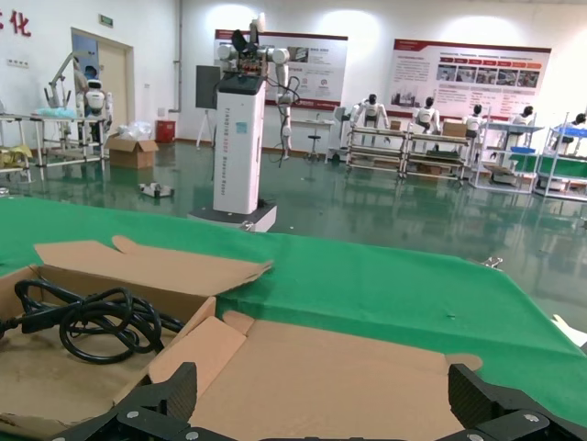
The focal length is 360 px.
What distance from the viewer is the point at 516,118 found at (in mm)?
5965

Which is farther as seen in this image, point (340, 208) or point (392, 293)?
point (340, 208)

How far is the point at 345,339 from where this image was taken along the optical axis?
0.45 metres

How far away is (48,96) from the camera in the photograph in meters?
4.97

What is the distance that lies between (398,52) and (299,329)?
263.11 inches

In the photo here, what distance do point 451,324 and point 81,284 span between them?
50.4cm

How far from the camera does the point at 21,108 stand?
15.487 ft

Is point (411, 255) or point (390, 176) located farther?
point (390, 176)

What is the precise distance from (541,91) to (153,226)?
23.217 feet

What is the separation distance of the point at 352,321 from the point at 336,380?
5.35 inches

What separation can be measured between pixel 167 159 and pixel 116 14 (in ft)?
7.92

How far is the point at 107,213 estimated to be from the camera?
83.6cm

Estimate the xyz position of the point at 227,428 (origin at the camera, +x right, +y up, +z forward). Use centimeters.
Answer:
(-5.3, -16.2, 28.2)

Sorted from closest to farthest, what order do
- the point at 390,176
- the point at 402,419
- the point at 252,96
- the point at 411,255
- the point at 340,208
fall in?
1. the point at 402,419
2. the point at 411,255
3. the point at 252,96
4. the point at 340,208
5. the point at 390,176

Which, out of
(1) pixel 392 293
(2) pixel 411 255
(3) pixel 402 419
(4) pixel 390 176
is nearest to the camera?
(3) pixel 402 419

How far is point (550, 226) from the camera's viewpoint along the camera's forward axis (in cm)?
410.1

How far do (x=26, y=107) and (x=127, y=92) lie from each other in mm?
1720

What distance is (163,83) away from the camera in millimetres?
6710

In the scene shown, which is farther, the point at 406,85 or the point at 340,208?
the point at 406,85

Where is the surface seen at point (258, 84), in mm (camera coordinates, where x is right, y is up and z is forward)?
(-257, 949, 2474)

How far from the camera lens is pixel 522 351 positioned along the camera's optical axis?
46.3 cm

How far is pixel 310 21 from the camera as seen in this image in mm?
6227

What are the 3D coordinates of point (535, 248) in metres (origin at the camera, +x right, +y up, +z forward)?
(2.246, -0.241, 3.335)
